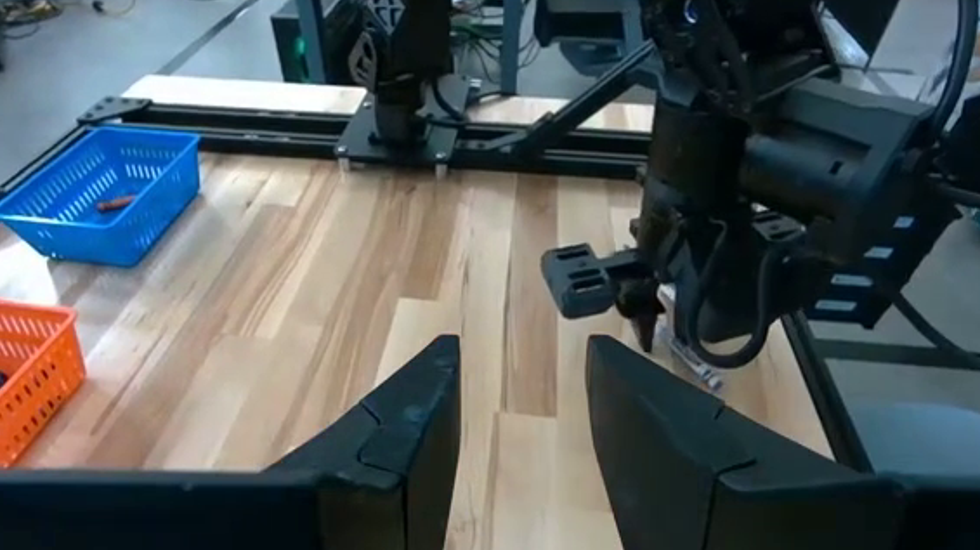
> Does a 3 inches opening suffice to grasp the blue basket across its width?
no
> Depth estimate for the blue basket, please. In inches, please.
Measured from the camera, the blue basket is 23.0 inches away.
